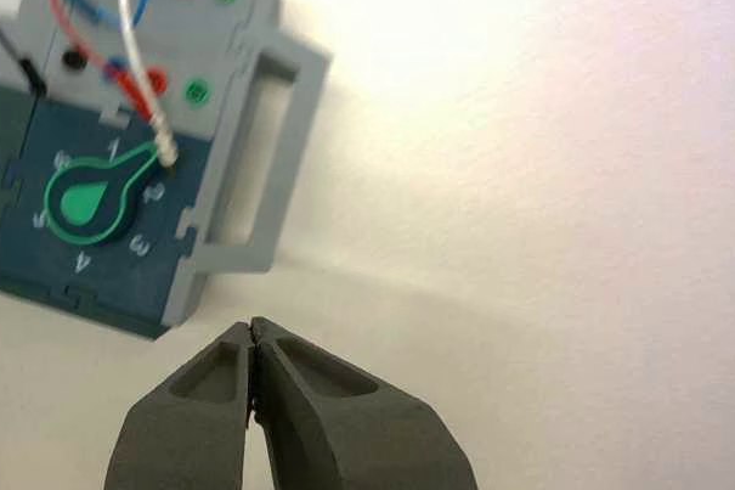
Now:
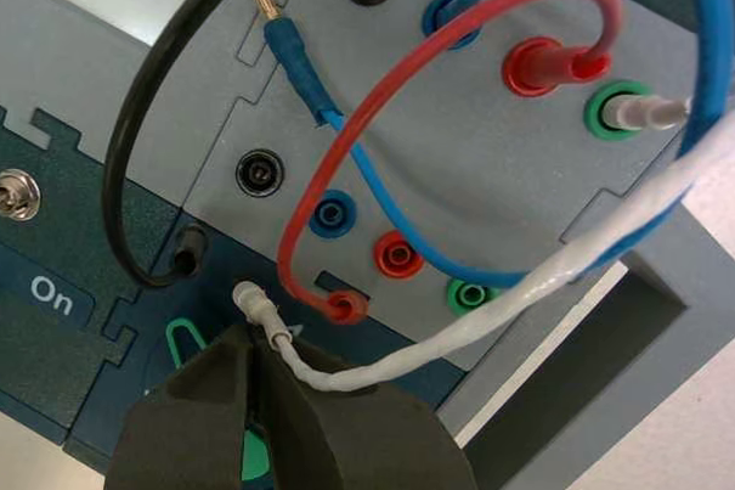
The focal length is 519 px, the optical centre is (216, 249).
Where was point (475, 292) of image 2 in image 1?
[200, 93]
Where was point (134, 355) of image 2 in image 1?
[23, 195]
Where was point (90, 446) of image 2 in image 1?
[6, 276]
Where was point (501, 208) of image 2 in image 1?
[195, 45]
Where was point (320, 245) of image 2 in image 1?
[114, 89]
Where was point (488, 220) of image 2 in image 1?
[192, 53]
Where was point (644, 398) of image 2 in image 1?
[303, 125]
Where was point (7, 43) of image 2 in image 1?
out of view
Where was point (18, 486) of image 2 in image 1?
out of view
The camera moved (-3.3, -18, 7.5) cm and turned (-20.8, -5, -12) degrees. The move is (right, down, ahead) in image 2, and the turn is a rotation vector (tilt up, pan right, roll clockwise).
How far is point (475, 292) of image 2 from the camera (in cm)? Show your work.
Match in image 1: (200, 93)
Lens distortion: small
With the camera's turn undone = (200, 93) rotated by (20.8, 5, 12) degrees = (309, -144)
Shift in y = -144 − 292 = -436 px
Pixels from centre = -144 − 249 = -393 px
Depth = (focal length × move down − pixels from centre × move ahead) / shift = (519 × (-18) − (-393) × 7.5) / (-436) = (-9342 − (-2947.5)) / (-436) = -6394.5 / (-436) = 14.7 cm
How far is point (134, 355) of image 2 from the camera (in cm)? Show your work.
Match in image 1: (23, 195)
Lens distortion: small
With the camera's turn undone = (23, 195) rotated by (20.8, 5, 12) degrees = (90, -47)
Shift in y = -47 − 355 = -402 px
Pixels from centre = -47 − 249 = -296 px
Depth = (focal length × move down − pixels from centre × move ahead) / shift = (519 × (-18) − (-296) × 7.5) / (-402) = (-9342 − (-2220)) / (-402) = -7122 / (-402) = 17.7 cm
